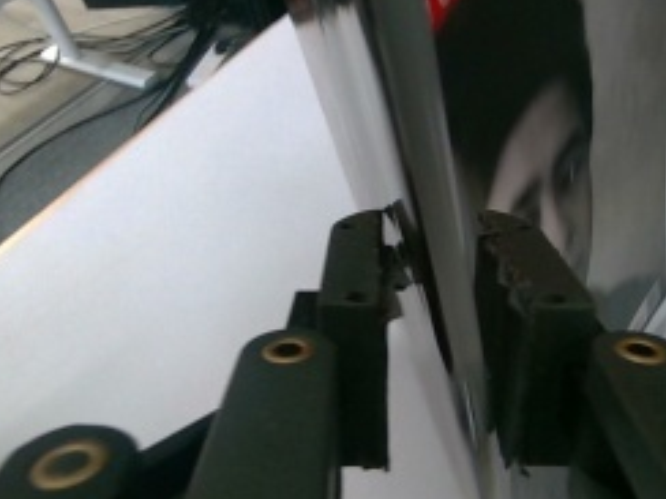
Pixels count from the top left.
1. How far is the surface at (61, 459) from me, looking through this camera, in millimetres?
64 millimetres.
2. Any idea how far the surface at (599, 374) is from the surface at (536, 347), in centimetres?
1.1 centimetres.
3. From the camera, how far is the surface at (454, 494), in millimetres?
262 millimetres.
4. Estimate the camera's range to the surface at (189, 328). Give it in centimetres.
36.0 centimetres.
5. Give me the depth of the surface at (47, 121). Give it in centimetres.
182.6 centimetres.
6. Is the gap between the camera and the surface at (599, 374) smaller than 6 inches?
Yep.
